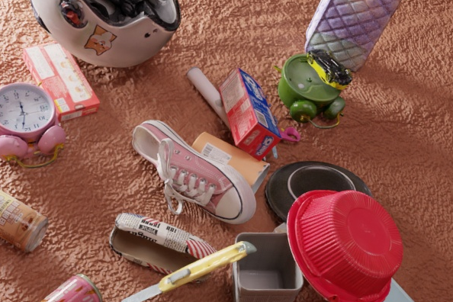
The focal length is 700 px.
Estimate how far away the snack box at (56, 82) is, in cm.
119.4
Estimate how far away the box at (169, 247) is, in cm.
103.9
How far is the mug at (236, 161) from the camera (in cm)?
115.0
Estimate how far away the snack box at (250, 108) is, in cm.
118.0
